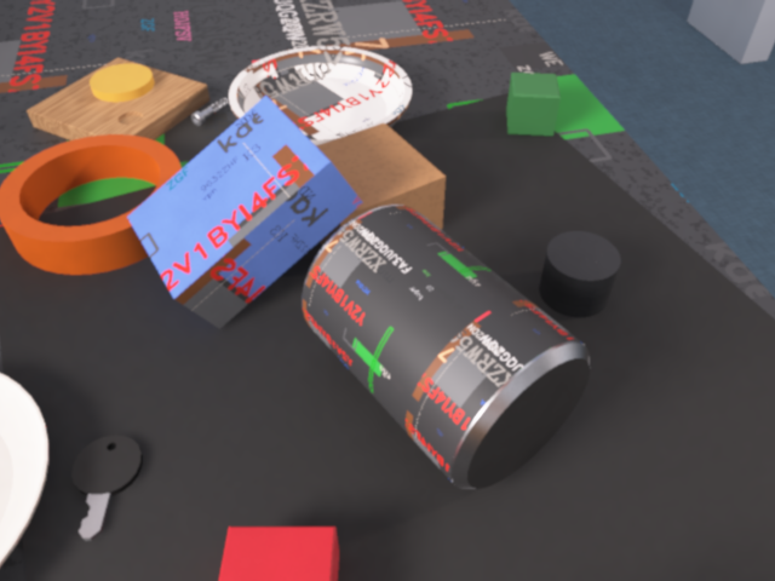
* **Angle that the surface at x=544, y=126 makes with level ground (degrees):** 90
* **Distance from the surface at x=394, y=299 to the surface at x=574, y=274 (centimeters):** 11.3
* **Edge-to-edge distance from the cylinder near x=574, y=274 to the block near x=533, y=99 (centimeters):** 13.1
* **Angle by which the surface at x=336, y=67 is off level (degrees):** 43
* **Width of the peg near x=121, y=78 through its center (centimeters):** 4.2
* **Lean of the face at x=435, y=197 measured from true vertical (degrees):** 0
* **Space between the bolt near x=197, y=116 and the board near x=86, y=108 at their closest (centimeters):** 1.0
